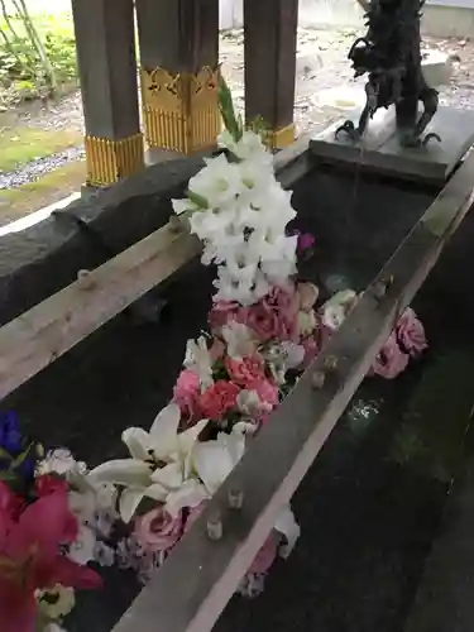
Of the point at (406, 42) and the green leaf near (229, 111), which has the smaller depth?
the green leaf near (229, 111)
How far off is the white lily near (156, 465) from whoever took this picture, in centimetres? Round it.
180 centimetres
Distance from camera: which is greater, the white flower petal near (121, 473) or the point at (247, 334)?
the point at (247, 334)
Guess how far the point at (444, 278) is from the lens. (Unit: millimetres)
2905 millimetres
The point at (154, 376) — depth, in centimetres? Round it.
258 centimetres
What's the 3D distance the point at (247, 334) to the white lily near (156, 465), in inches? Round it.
20 inches
